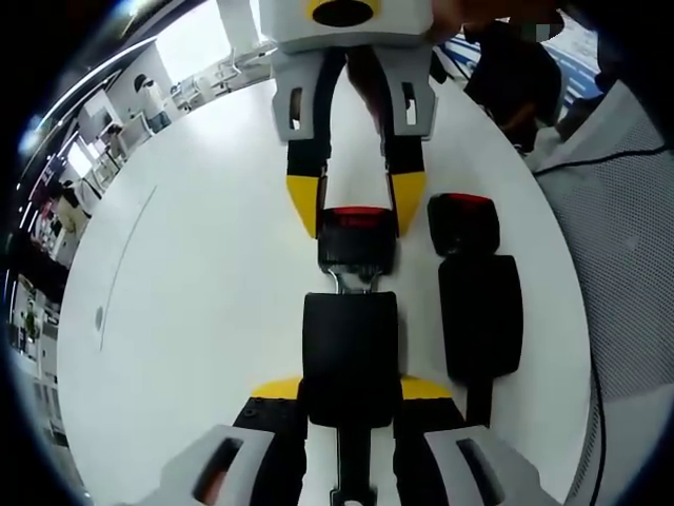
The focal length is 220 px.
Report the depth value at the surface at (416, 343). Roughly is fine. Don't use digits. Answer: fourteen centimetres
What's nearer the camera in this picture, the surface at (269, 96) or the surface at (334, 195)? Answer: the surface at (334, 195)
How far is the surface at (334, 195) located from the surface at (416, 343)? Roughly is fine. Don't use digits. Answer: fourteen centimetres
